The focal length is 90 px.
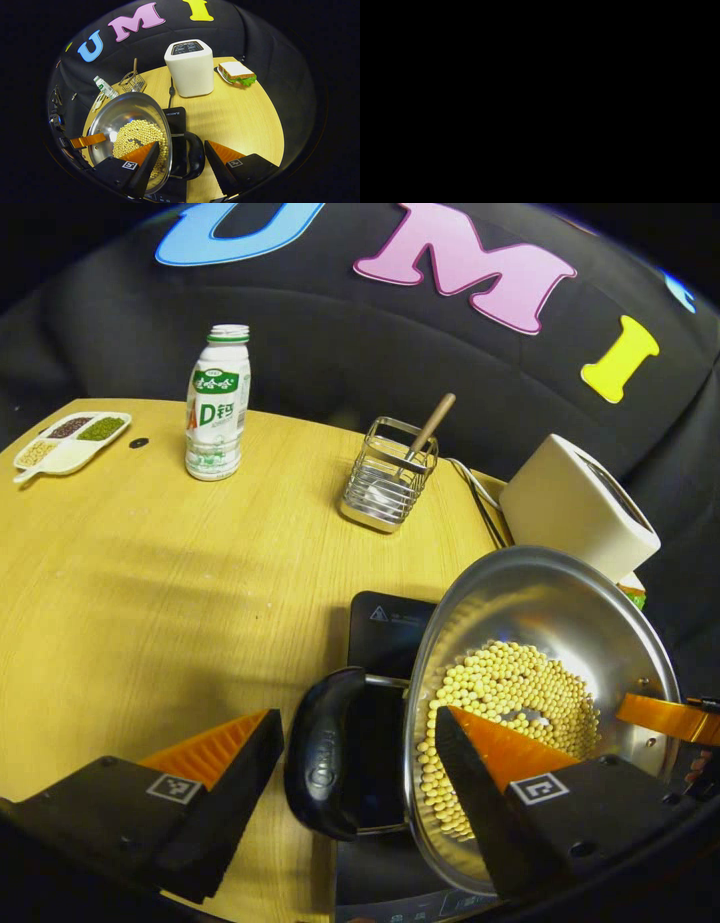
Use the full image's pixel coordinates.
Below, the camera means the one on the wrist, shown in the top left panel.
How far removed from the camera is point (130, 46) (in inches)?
17.68

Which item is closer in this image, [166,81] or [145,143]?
[145,143]

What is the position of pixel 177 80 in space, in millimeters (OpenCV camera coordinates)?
(-9, -71, 238)

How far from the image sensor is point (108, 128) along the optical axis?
20.4 centimetres

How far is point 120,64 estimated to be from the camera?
56.2 cm

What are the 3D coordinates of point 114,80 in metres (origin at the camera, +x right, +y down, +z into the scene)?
(-0.627, -0.257, 0.662)

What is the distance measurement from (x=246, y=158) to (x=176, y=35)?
0.684 m

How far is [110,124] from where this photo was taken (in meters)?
0.210

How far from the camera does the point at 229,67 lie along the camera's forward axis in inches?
10.79

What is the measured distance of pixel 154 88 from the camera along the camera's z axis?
396 millimetres

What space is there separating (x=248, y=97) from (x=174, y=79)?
24.3cm

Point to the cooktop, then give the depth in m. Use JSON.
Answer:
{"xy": [175, 118], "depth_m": 0.212}

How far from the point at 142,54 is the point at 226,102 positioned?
642 mm

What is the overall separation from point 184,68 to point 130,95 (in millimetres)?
150

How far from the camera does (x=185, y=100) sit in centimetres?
29.8

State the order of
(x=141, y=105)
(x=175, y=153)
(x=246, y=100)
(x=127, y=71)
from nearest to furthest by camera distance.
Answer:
(x=175, y=153) → (x=141, y=105) → (x=246, y=100) → (x=127, y=71)

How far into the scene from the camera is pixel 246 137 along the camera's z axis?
17.0 cm

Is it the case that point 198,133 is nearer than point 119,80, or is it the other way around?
point 198,133
